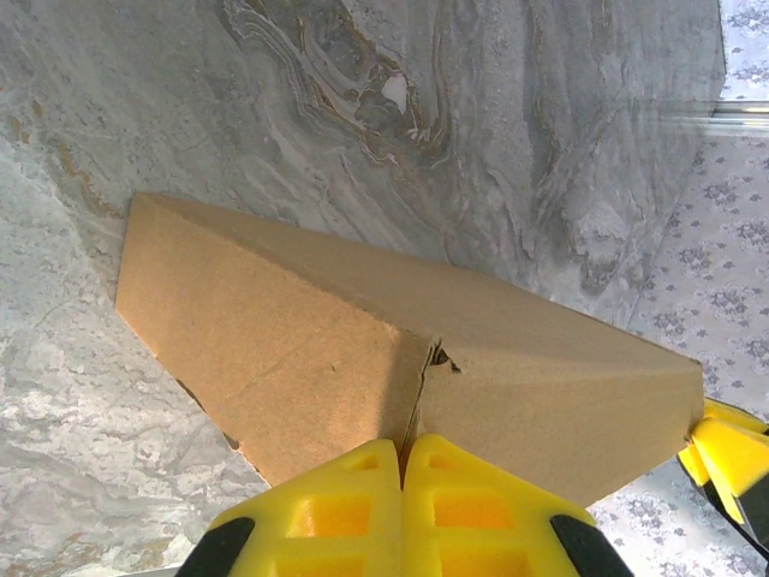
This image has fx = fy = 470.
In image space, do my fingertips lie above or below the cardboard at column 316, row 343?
below

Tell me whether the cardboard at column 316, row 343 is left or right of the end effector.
left

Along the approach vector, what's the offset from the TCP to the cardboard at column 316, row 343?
about 0.8 in

